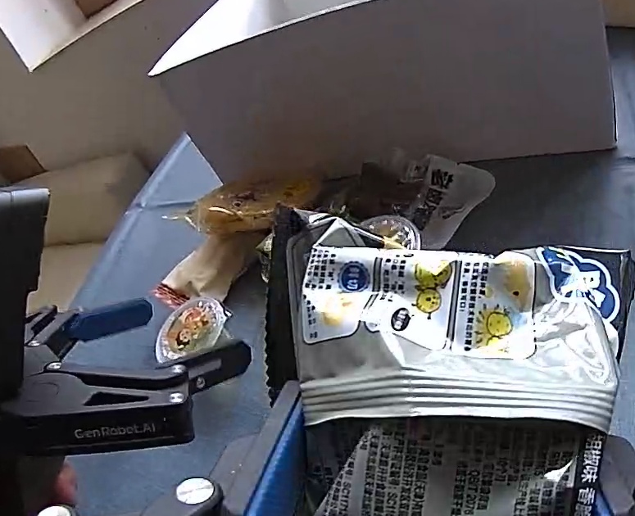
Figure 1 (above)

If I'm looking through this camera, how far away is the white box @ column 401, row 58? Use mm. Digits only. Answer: 258
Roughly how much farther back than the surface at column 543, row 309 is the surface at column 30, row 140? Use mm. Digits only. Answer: 979
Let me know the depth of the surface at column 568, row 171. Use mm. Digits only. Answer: 260
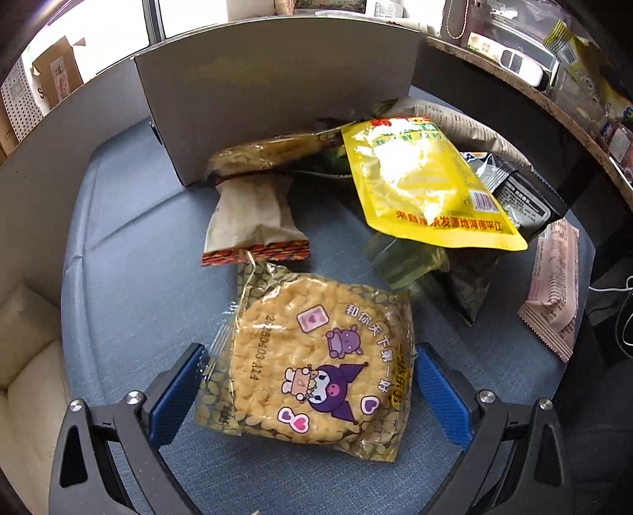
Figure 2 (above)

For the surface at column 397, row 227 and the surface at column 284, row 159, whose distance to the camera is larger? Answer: surface at column 284, row 159
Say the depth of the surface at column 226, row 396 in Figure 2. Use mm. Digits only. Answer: 91
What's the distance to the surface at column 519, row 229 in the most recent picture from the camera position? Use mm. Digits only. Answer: 100
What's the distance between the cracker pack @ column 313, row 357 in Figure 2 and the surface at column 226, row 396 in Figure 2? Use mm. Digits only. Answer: 42
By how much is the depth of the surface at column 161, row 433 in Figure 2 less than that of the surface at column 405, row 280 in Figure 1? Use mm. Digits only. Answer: 44
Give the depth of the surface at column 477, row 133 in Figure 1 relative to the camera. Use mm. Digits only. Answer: 281
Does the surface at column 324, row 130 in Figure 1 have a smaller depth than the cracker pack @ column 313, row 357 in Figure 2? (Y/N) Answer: N.
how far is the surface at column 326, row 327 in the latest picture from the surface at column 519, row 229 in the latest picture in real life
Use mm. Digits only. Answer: 122
